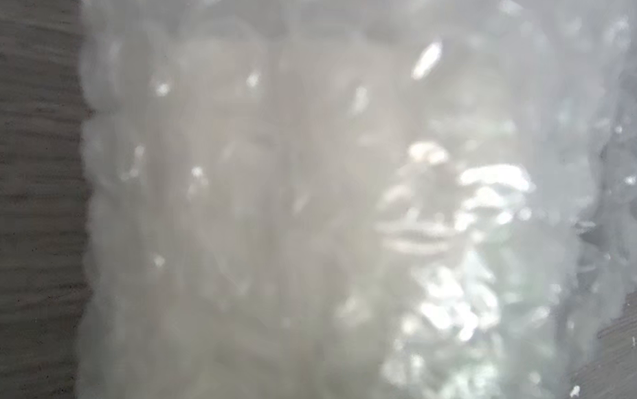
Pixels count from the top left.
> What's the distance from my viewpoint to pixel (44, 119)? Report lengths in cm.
9
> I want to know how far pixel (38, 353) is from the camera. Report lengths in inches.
3
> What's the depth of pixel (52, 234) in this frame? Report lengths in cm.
9
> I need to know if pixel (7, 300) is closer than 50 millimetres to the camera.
no
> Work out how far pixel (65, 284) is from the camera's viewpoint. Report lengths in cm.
9
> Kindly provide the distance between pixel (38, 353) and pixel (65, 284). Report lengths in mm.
13
